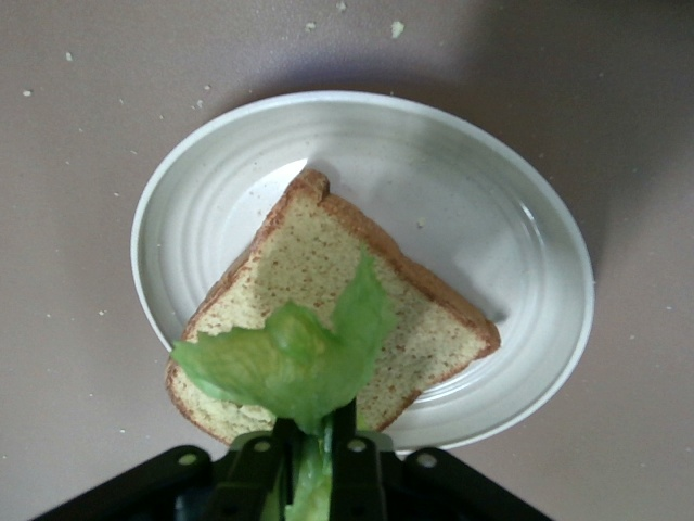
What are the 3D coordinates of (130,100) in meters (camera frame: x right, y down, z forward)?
(-0.091, -0.067, 0.172)

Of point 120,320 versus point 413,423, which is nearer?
point 413,423

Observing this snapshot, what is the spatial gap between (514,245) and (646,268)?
0.06 meters

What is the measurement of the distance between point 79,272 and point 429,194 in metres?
0.20

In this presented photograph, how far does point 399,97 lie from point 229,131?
6.3 centimetres

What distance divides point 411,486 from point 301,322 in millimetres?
67

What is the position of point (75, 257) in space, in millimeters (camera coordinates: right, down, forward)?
(-152, -2, 231)

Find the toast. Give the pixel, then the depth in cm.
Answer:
(325, 277), 17.5 cm

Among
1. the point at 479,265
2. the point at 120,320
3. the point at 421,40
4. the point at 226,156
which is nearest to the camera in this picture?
the point at 421,40

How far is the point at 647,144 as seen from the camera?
0.15 m

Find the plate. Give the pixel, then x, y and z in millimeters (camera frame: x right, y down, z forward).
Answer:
[488,183], at (52, -29, 157)

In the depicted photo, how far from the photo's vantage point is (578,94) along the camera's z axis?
0.468 feet

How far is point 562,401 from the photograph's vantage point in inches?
9.02

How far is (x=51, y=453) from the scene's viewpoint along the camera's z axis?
14.99 inches

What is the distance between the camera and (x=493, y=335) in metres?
0.19

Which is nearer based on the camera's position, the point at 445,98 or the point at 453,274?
the point at 445,98

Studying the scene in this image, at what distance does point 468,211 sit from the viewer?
0.551ft

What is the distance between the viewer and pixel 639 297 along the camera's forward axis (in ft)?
0.60

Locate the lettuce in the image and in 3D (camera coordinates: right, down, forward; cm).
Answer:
(293, 364), at (-2.0, 3.6, 14.8)

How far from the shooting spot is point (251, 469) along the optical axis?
0.11 m
